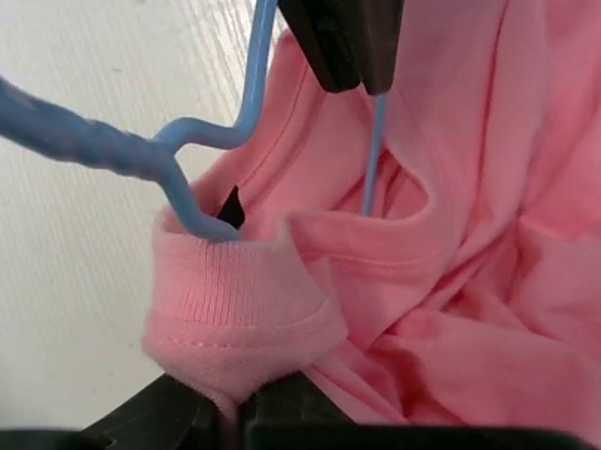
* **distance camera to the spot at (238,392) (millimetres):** 94
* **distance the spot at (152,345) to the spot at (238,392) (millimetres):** 17
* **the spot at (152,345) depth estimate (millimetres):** 98
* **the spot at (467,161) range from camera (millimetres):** 204
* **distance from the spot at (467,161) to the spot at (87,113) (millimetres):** 157
